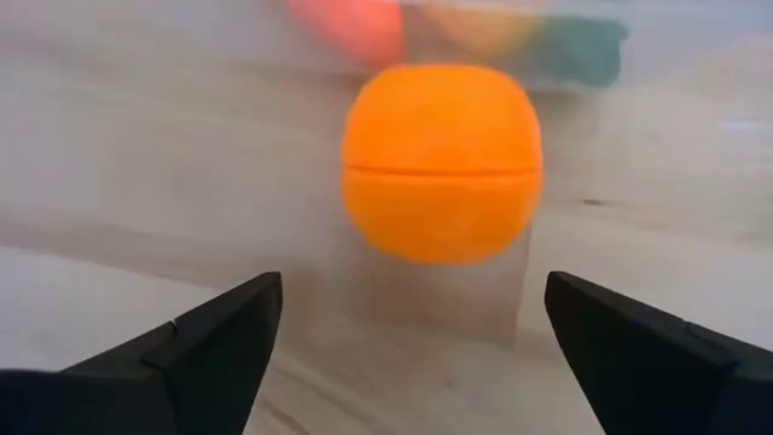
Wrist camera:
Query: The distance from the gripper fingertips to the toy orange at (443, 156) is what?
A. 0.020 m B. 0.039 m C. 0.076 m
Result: B
